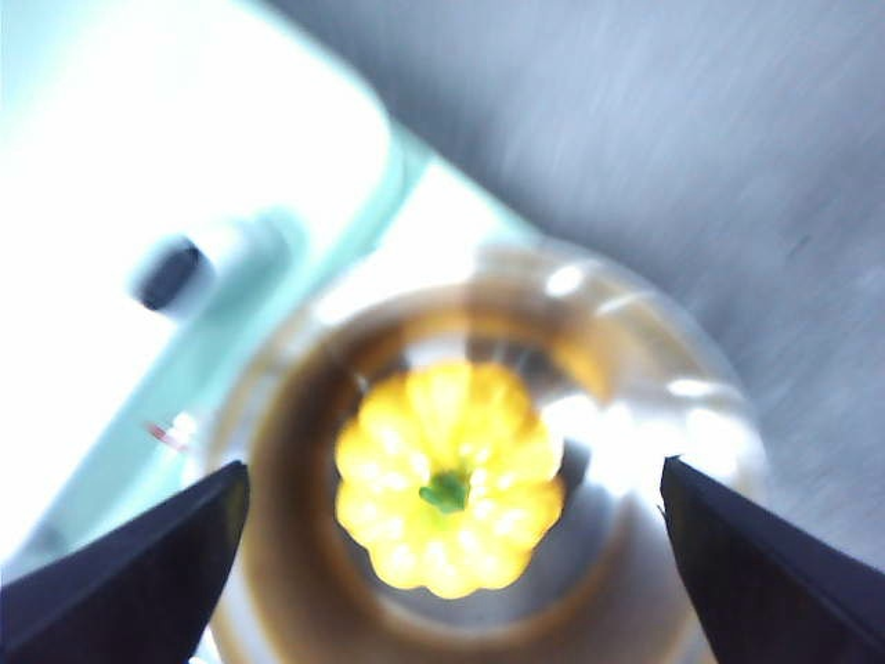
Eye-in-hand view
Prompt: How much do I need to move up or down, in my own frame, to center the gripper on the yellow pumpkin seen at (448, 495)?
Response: Down by 0.049 m.

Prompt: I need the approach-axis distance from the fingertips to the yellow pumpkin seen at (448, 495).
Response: 0.063 m.

